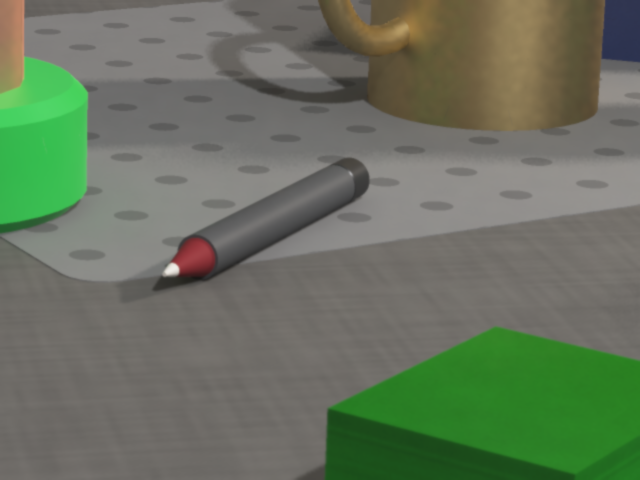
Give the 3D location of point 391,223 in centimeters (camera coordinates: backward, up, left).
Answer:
(-74.4, 0.5, -2.0)

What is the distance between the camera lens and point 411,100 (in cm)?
85.7

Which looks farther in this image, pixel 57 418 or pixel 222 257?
pixel 222 257

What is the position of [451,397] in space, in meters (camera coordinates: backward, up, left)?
(-0.522, -0.031, -0.026)

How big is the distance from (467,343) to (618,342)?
0.107 metres

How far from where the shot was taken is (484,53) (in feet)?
2.767

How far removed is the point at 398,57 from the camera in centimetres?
85.8

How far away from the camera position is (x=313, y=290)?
0.683 metres

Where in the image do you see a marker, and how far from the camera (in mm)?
[268, 220], 709 mm

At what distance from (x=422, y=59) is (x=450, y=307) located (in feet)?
0.632

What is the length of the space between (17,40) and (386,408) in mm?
253

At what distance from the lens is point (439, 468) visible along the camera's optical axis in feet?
1.647

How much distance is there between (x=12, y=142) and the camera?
0.711 metres

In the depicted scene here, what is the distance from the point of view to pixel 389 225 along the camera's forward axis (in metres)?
0.742

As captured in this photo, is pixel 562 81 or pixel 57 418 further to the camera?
pixel 562 81

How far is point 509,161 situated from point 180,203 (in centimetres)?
11.5

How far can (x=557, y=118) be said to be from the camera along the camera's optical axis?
0.857 metres

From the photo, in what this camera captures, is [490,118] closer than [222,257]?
No
